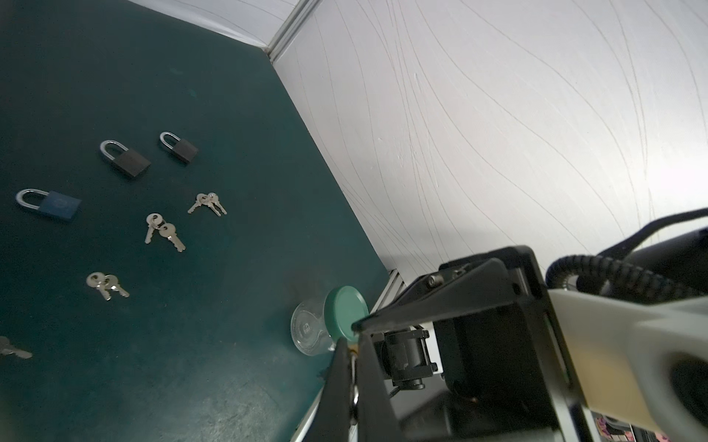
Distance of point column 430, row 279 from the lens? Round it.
Around 0.16 m
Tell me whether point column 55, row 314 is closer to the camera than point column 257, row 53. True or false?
True
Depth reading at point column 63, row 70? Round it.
Around 0.32 m
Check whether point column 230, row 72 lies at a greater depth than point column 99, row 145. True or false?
True
